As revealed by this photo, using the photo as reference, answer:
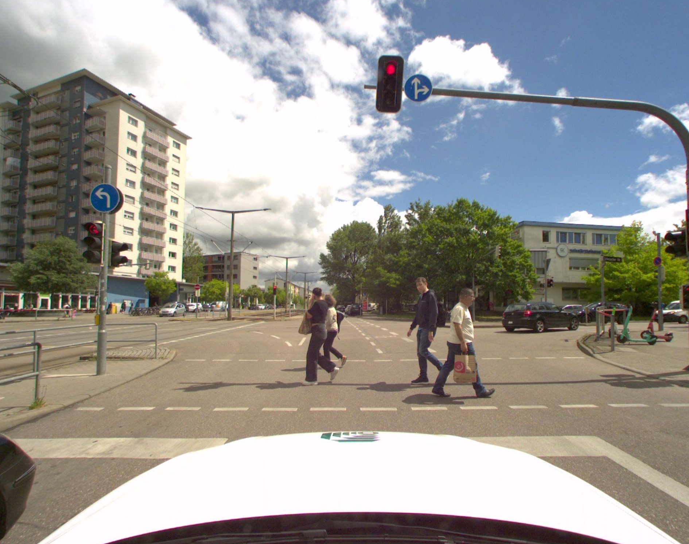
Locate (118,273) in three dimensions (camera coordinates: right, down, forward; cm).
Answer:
(-3821, 36, 6000)

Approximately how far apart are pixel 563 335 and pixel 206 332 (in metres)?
16.7

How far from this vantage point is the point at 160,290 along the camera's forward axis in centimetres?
4685

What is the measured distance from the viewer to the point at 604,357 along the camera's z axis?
8641 millimetres

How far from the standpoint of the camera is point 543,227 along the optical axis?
4027cm

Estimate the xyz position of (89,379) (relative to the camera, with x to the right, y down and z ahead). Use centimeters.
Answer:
(-485, 203, 662)

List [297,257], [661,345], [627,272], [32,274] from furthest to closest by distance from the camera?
[297,257] > [32,274] > [627,272] > [661,345]

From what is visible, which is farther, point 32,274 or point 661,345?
point 32,274

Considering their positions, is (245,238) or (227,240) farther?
(227,240)

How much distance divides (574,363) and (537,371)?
1553 mm

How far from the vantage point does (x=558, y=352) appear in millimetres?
9759

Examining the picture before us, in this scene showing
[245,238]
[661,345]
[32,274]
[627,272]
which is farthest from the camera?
[32,274]

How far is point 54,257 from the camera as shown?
40.2 meters

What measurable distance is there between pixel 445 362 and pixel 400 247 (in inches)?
1727

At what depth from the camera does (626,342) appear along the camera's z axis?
10772 millimetres

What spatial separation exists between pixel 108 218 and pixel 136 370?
126 inches

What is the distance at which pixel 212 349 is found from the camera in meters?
11.0

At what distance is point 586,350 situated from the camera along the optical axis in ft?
32.0

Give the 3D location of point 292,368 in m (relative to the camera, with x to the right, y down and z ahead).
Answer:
(-1.16, 2.14, 7.80)

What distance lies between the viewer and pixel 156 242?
66.6m

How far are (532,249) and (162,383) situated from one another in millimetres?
40835

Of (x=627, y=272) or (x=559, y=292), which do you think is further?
(x=559, y=292)

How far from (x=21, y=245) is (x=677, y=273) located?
98.8 metres
